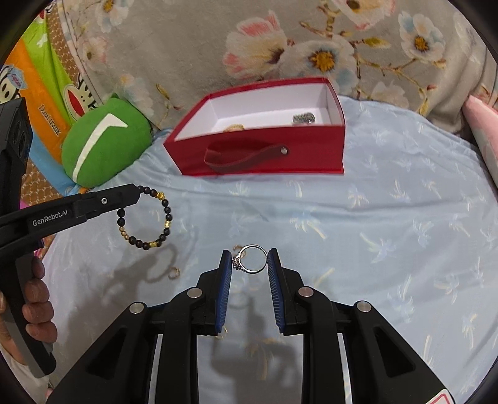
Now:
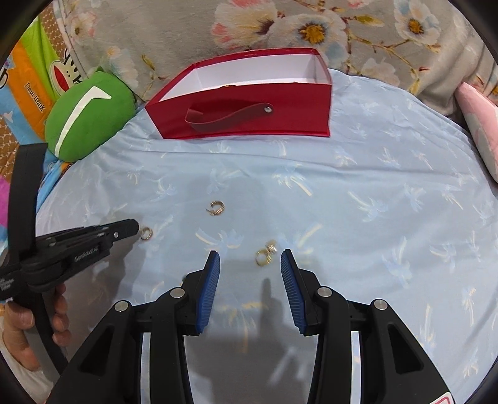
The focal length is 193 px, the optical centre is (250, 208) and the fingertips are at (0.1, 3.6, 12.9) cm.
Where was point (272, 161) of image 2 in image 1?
[289, 204]
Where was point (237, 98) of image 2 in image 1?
[254, 139]
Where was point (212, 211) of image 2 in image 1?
[234, 255]
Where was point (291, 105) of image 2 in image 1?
[306, 146]
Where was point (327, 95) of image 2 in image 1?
[341, 135]
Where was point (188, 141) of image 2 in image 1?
[207, 179]
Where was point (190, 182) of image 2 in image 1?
[212, 224]
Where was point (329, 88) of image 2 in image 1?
[343, 128]
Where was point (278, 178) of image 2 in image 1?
[295, 223]
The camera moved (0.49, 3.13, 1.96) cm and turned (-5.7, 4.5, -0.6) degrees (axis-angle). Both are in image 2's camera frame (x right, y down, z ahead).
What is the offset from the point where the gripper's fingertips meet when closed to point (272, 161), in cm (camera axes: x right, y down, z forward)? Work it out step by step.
In image 1: (289, 204)
Lens distortion: too large to triangulate
Estimated depth ≈ 24.8 cm
Right of the camera ≈ 2.9 cm
Down from the camera ≈ -6.3 cm
From the fingertips = (right, down, depth) - fingertips = (2.9, -6.3, 24.8) - (0.1, 3.6, 12.9) = (2.8, -9.9, 11.9) cm
Between the fingers? no
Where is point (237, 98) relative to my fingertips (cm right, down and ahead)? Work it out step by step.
In image 1: (254, 139)
Lens distortion: too large to triangulate
Estimated depth ≈ 25.9 cm
Right of the camera ≈ -1.8 cm
Down from the camera ≈ -16.8 cm
From the fingertips = (right, down, depth) - fingertips = (-1.8, -16.8, 25.9) - (0.1, 3.6, 12.9) = (-1.9, -20.4, 13.0) cm
Between the fingers? no
